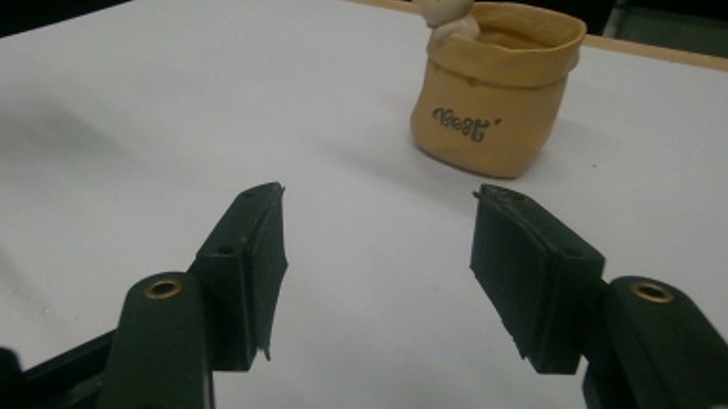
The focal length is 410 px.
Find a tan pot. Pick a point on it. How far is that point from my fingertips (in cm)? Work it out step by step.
Where the fingertips would meet: pixel (376, 223), depth ≈ 11.2 cm
Tan pot: pixel (497, 75), depth ≈ 20.1 cm
Ahead = object depth - fingertip depth = 20.1 - 11.2 = 8.9 cm
Right of the fingertips ≈ 6.6 cm
Down from the fingertips ≈ -6.7 cm
Distance = sqrt(ahead^2 + right^2 + down^2) = sqrt(8.9^2 + 6.6^2 + (-6.7)^2) = 12.9 cm
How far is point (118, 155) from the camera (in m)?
0.276
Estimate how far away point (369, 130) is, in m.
0.288
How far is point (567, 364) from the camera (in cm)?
7.8
